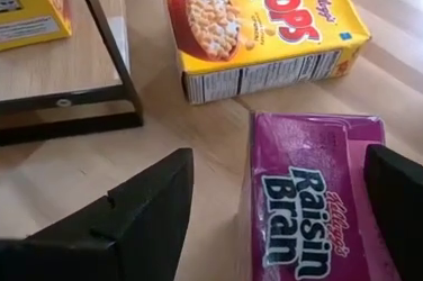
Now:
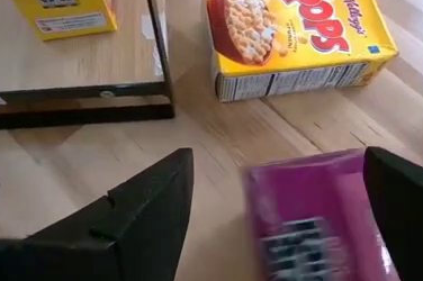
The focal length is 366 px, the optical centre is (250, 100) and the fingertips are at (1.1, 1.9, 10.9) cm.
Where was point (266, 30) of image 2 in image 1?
[230, 25]
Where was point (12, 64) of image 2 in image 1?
out of view
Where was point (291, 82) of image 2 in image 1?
[263, 77]
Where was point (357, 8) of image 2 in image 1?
out of view
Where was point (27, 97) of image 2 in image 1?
out of view
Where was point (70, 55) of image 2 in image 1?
[22, 66]
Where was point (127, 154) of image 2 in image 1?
[95, 168]
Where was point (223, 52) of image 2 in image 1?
[186, 50]
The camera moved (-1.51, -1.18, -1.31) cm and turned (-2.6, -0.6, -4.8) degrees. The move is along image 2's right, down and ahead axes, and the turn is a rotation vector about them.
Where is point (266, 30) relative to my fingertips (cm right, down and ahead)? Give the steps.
Same point in image 1: (230, 25)
Lens distortion: small
Corrected for the turn = (230, 25) rotated by (2.6, 0.6, 4.8) degrees = (241, 6)
Parallax in x = 241 - 266 = -25 px
Pixels from centre = 241 - 250 = -9 px
Depth = (focal length · move right - pixels from centre · move ahead) / parallax = (366 · (-1.51) - (-9) · (-1.31)) / (-25) = (-552.66 - 11.79) / (-25) = -564.45 / (-25) = 22.6 cm
Right of the camera = (x - centre x) · depth / focal length = (266 - 250) · 22.6 / 366 = 1.0 cm
Down from the camera = (y - centre y) · depth / focal length = (30 - 100) · 22.6 / 366 = -4.3 cm
From the fingertips = (right, down, depth) - fingertips = (1.0, -4.3, 22.6) - (1.1, 1.9, 10.9) = (-0.1, -6.2, 11.7) cm
If I closed now, would that point be between the fingertips? no
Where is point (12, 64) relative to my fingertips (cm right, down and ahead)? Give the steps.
Same point in image 1: out of view, so can't triangulate
Depth ≈ 20.2 cm
Right of the camera ≈ -13.3 cm
Down from the camera ≈ -2.0 cm
From the fingertips = (right, down, depth) - fingertips = (-13.3, -2.0, 20.2) - (1.1, 1.9, 10.9) = (-14.4, -3.9, 9.3) cm
If I closed now, would that point be between the fingertips? no
